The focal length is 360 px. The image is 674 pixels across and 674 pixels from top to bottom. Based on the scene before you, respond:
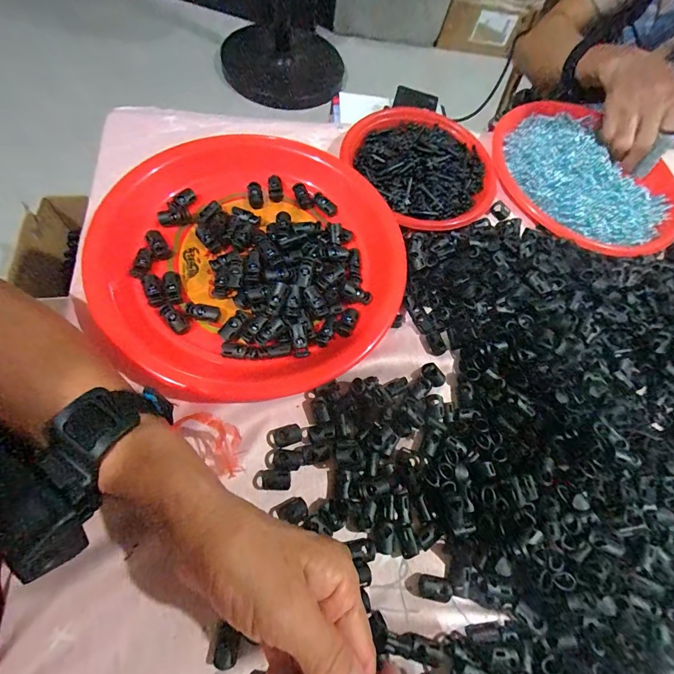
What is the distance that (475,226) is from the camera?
35.5cm

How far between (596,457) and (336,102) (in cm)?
67.4

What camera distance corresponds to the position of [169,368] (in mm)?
260

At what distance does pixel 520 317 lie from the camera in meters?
0.30

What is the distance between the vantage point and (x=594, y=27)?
514mm

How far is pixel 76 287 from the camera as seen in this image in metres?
0.29

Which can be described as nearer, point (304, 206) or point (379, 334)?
point (379, 334)

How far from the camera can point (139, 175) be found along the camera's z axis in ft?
1.06

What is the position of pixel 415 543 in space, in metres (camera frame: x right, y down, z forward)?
(0.054, 0.142, 0.245)

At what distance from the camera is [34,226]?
67.8cm

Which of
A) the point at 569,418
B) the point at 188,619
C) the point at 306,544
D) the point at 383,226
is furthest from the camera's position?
the point at 383,226

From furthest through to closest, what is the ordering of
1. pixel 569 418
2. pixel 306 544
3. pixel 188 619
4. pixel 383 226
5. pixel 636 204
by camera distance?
1. pixel 636 204
2. pixel 383 226
3. pixel 569 418
4. pixel 188 619
5. pixel 306 544

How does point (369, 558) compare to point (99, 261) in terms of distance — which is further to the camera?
point (99, 261)

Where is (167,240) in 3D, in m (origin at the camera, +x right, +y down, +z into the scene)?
(-0.150, -0.085, 0.316)

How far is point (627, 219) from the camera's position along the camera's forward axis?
38.1 centimetres

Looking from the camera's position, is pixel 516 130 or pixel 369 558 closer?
pixel 369 558

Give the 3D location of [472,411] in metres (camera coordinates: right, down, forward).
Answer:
(0.110, 0.060, 0.288)

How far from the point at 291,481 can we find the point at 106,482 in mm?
116

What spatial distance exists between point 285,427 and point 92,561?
0.461 ft

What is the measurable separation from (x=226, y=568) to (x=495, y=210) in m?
0.38

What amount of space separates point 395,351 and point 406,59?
1465mm

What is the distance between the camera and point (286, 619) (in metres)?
0.16

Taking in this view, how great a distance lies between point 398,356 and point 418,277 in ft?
0.26
